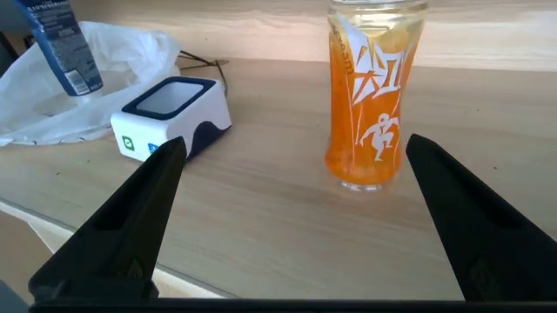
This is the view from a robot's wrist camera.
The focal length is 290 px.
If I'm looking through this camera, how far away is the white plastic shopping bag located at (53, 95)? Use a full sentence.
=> The white plastic shopping bag located at (53, 95) appears at a camera distance of 53.0 cm.
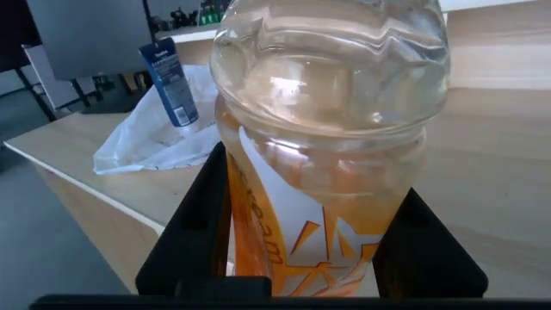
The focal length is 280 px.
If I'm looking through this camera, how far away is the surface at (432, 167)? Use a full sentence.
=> The surface at (432, 167) appears at a camera distance of 36.5 cm.
